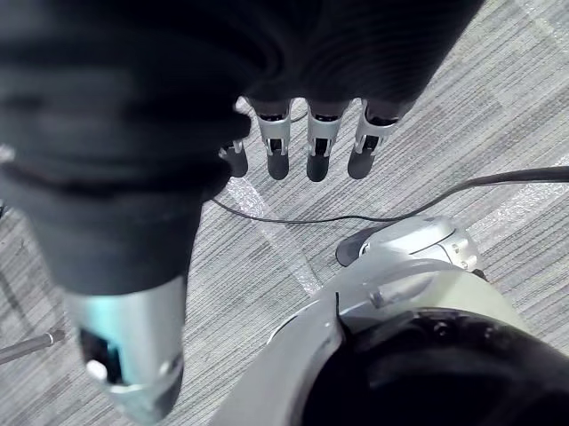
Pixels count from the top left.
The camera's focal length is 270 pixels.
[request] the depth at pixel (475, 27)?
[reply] 56.4 cm
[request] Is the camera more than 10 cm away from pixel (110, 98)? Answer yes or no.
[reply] no
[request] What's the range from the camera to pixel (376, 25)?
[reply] 6.1 cm
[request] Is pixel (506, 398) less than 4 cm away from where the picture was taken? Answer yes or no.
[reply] no
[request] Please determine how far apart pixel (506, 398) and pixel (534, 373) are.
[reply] 1.6 cm
